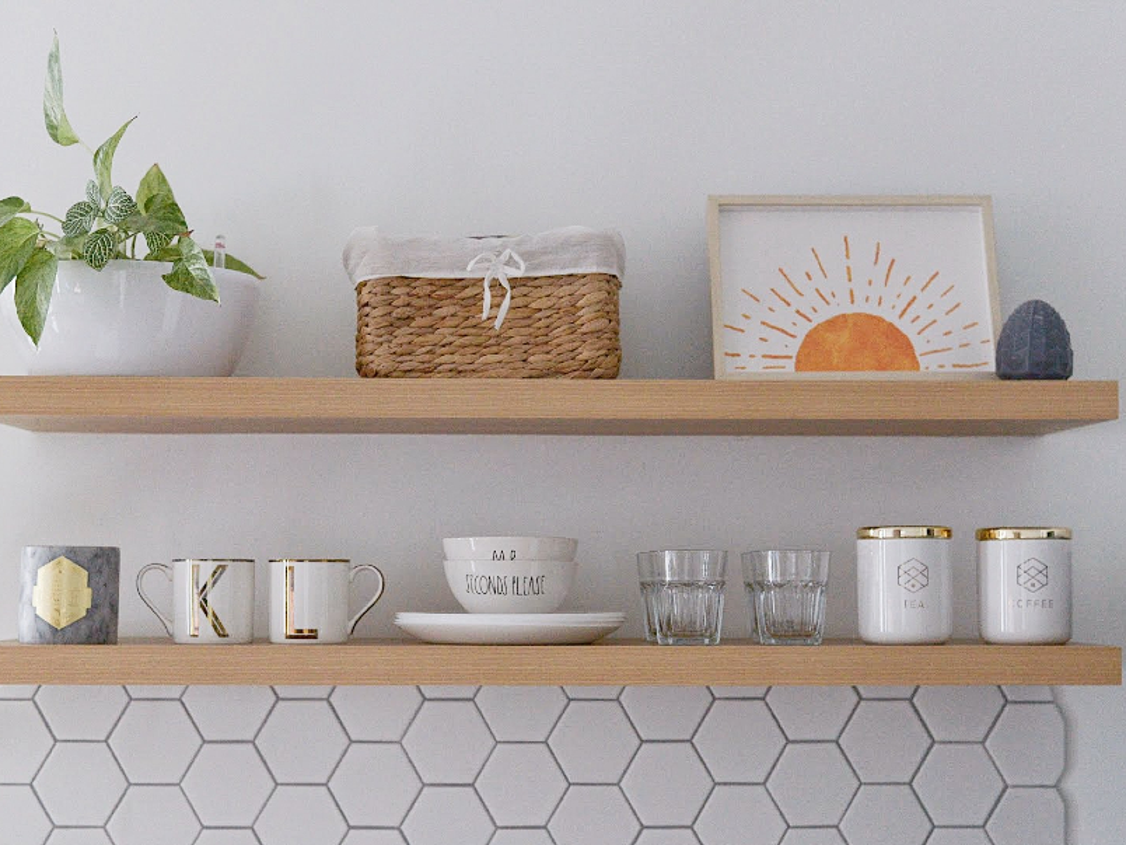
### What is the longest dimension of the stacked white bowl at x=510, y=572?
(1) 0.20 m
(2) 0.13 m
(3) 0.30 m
(2)

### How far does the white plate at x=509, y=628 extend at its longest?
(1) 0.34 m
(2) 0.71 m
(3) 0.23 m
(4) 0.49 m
(3)

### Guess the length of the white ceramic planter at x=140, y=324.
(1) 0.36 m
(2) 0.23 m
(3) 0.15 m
(2)

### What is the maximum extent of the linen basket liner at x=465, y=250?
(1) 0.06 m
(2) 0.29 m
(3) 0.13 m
(2)

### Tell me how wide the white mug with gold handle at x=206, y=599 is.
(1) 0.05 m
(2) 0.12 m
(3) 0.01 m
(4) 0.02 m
(2)

